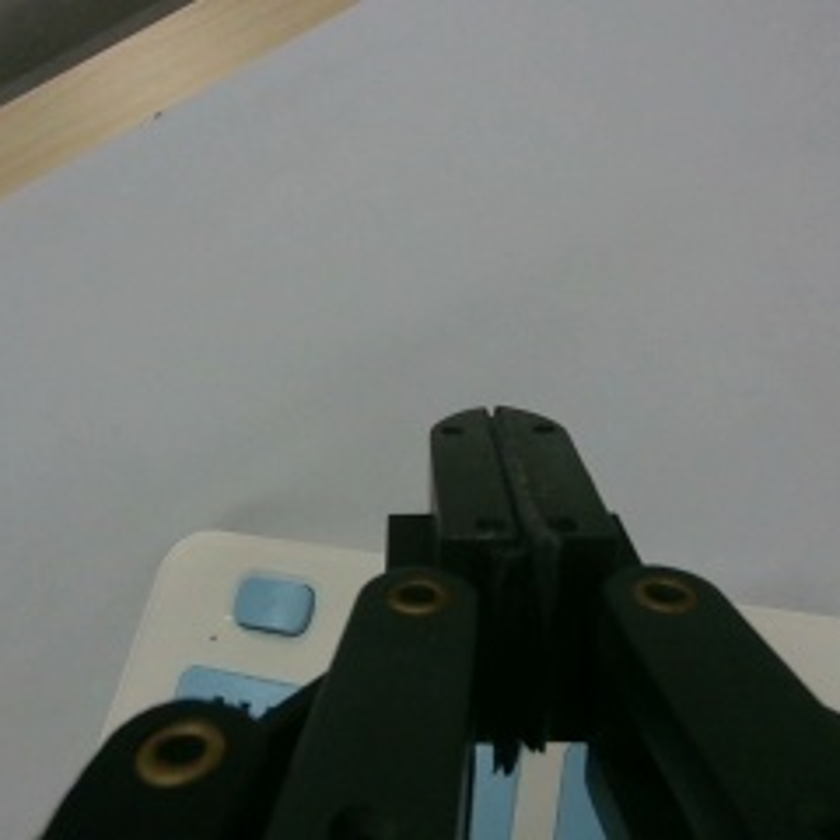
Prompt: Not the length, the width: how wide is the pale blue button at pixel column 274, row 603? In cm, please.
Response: 1.2 centimeters

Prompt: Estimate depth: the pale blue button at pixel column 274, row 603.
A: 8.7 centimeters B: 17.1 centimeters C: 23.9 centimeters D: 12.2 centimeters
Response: B

